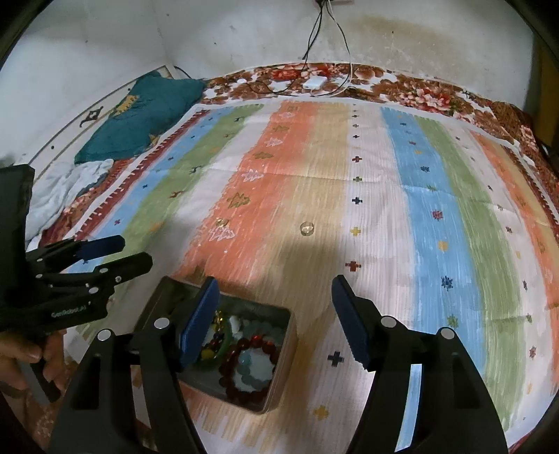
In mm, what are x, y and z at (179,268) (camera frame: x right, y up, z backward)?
(-142, -56, -280)

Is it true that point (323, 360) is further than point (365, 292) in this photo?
No

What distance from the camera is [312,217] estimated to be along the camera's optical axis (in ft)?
1.014

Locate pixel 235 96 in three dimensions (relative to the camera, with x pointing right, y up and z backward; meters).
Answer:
(-0.180, 0.552, -0.757)

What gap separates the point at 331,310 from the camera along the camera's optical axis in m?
0.218

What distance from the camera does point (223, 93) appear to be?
30.99 inches

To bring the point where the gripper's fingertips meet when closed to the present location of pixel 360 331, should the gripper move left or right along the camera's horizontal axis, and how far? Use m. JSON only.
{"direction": "right", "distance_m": 0.032}

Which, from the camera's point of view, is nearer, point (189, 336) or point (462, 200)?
point (189, 336)

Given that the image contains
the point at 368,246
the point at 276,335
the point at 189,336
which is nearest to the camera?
the point at 189,336

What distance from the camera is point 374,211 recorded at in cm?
29.8

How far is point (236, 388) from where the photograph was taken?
170 mm

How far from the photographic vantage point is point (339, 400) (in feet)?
0.481

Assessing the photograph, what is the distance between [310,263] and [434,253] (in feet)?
0.586

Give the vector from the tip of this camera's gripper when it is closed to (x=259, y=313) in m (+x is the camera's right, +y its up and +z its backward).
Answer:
(-0.019, -0.042, -0.059)

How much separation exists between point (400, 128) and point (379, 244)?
1.310ft

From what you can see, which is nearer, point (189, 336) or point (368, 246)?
point (189, 336)

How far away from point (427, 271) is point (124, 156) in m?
0.850

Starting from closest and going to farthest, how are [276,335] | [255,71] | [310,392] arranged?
[310,392] → [276,335] → [255,71]

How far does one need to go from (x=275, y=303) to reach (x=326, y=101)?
638mm

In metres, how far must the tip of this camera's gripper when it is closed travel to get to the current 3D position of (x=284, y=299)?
0.115

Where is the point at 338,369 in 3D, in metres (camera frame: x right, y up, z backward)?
(0.057, -0.135, -0.169)

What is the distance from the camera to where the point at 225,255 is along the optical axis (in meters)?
0.286

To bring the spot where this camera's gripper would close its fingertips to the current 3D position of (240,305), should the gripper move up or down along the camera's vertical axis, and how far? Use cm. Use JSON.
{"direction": "down", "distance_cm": 3.4}

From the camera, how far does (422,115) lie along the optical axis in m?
0.513

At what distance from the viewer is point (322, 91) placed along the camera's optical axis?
0.670 meters

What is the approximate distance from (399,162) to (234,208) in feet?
1.074

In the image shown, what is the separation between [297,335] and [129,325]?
0.224 m
